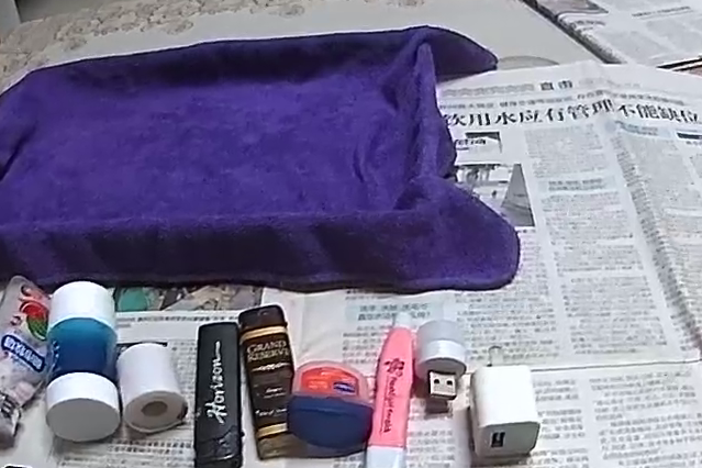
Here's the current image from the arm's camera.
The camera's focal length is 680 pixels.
- the black Horizon case at (219, 400) / the white-and-blue bottle at (84, 361) distance: 7 cm
- the white roll at (153, 389) / the USB light at (441, 361) distance: 12 cm
- the white charger at (504, 416) / the pink marker at (391, 405) distance: 5 cm
- the brown box at (270, 383) / the purple towel-covered tray at (199, 180) distance: 17 cm
- gripper opening for the white charger: 3 cm
- the white-and-blue bottle observed depth: 29 cm
